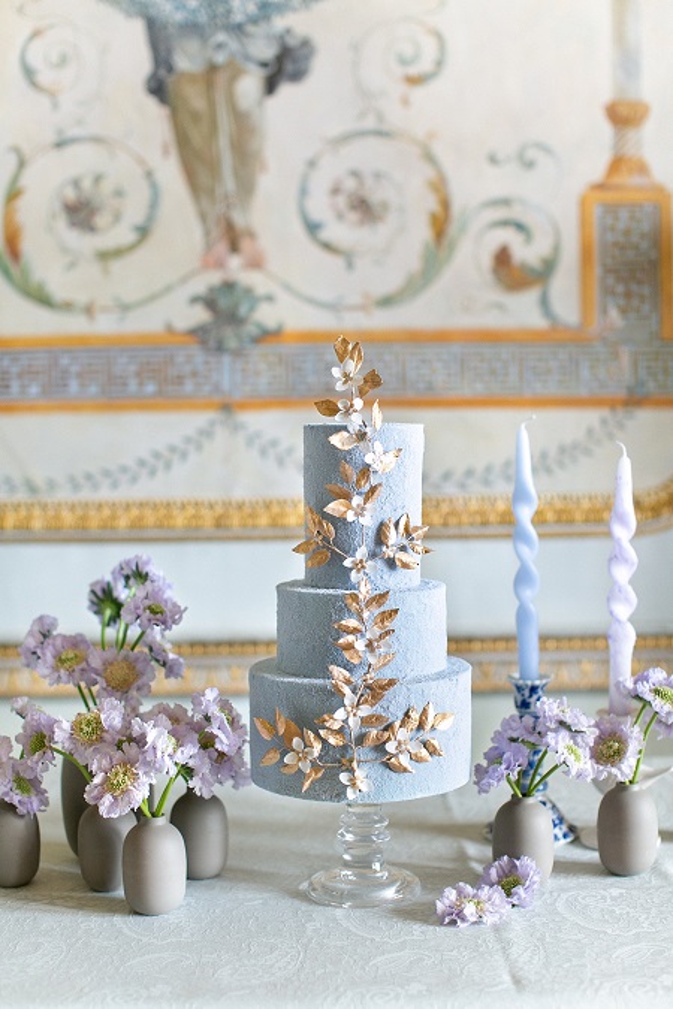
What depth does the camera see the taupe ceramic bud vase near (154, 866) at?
1.71 metres
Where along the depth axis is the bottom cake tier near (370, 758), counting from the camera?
1.71 metres
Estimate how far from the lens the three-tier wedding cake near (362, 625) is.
1.71 metres
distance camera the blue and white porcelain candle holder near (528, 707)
1.92 metres
